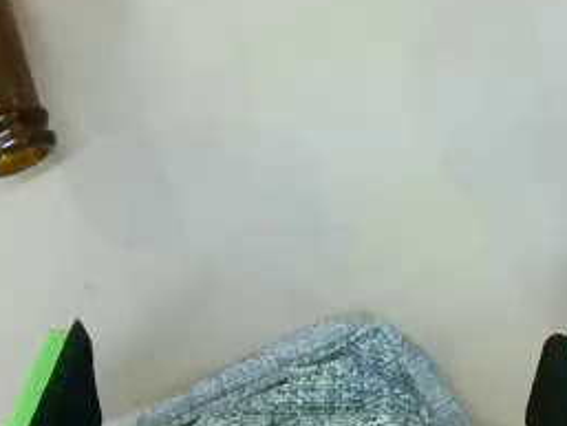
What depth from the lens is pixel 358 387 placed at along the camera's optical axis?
0.723ft

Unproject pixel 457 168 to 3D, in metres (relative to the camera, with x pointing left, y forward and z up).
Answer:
(-0.053, 0.239, 0.013)

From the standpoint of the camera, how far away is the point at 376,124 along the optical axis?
24.2cm

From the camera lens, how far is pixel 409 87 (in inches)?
9.49

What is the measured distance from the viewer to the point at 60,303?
0.25 meters

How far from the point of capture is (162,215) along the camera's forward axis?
9.83 inches

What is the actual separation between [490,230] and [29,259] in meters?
0.15

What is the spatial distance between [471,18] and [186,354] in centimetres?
13.7

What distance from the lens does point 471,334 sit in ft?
0.78

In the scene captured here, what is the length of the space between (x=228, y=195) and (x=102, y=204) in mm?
41

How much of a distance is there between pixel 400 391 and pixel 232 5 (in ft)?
0.42

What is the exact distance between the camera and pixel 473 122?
0.24 m

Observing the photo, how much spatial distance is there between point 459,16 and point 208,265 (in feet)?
0.36

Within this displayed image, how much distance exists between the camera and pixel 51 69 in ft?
0.84

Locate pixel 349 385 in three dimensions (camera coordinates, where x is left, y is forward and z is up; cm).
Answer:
(-1.9, 22.0, -4.8)

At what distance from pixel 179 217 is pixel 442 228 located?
3.19 inches

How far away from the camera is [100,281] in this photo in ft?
0.83

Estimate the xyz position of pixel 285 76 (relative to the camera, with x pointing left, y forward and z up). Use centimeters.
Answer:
(-0.1, 24.6, 4.2)
